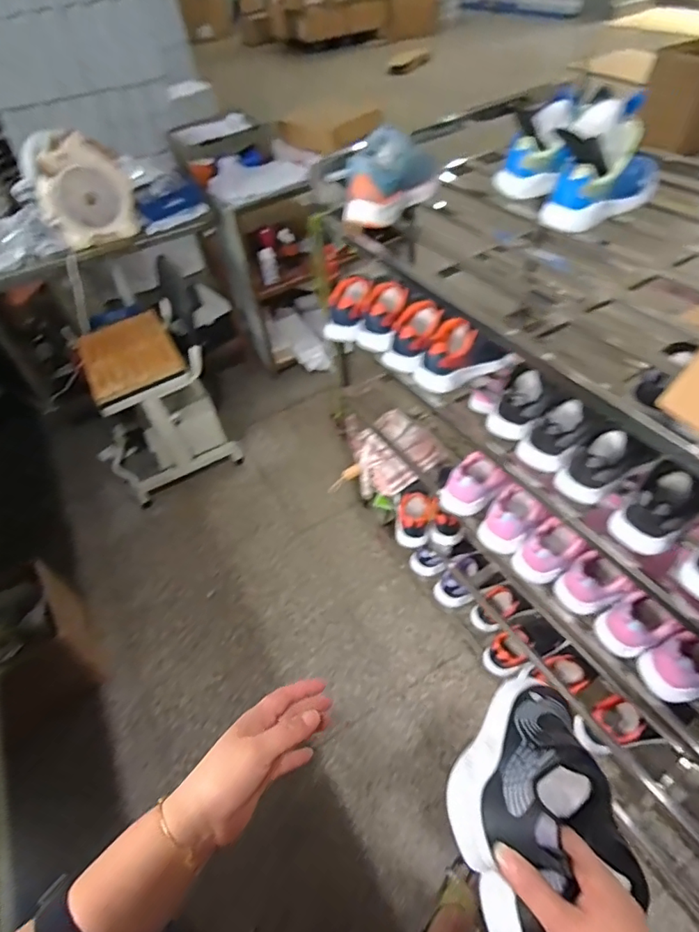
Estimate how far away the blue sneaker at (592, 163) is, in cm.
76.3
